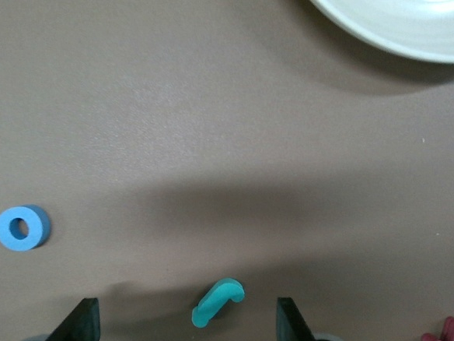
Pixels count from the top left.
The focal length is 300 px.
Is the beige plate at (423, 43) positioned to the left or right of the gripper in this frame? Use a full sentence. To bring the tool in line with the beige plate at (423, 43), nudge it right.
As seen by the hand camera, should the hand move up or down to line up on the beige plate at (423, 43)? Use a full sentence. Per the wrist feed, pointing the jaws at the beige plate at (423, 43) needs a move up.
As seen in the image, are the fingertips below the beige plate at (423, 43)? Yes.
